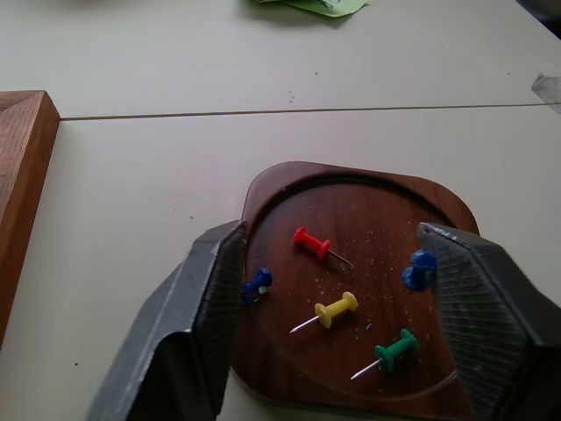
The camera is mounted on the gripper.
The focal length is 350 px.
Input: What is the direct line distance between the small reddish-brown tray at (x=368, y=216) and the point at (x=506, y=388) in meters? No need to be exact.
Output: 0.10 m
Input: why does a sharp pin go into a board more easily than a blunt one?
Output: a sharp tip focuses the force on a tiny area, which makes the pressure much higher.
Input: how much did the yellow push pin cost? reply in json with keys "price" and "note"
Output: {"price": null, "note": "can't tell the price from a photo"}
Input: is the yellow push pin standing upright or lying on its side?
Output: lying on its side
Input: What's the z-distance of the point at (x=506, y=388) from the camera in meters? No need to be exact.
Output: 0.06 m
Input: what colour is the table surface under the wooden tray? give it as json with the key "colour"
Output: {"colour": "white"}
Input: Depth of the small reddish-brown tray at (x=368, y=216) from the viewer in meters? No need to be exact.
Output: 0.16 m
